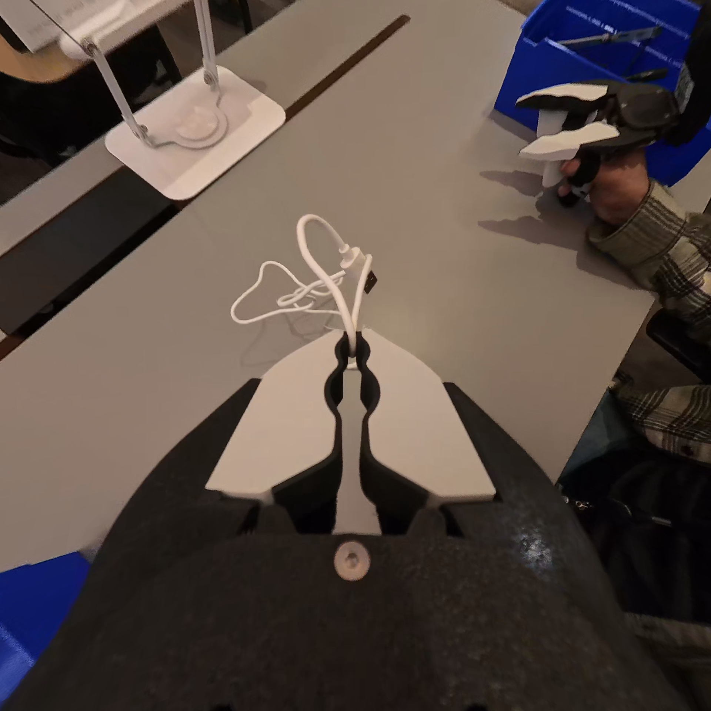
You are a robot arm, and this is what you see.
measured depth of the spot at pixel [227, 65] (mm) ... 480
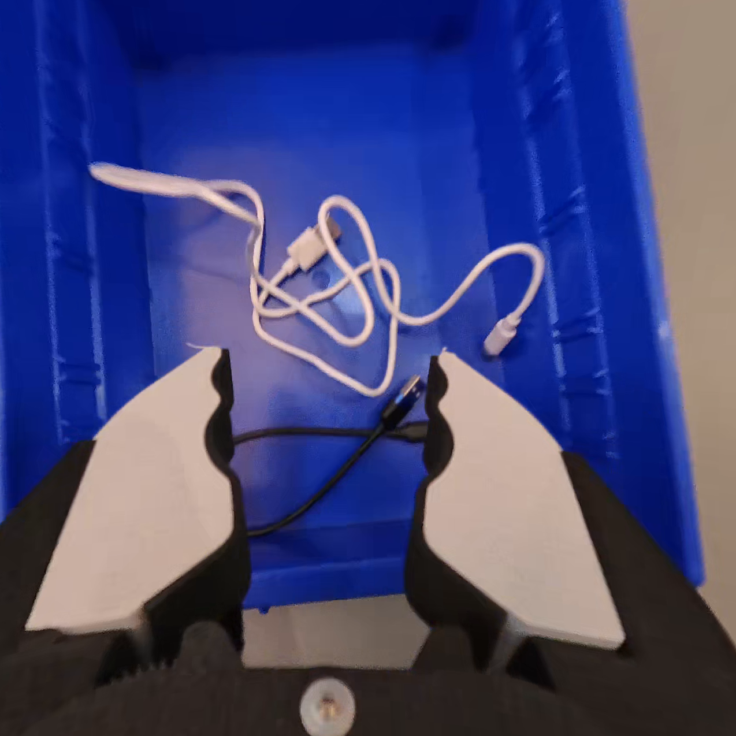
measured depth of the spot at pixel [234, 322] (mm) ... 244
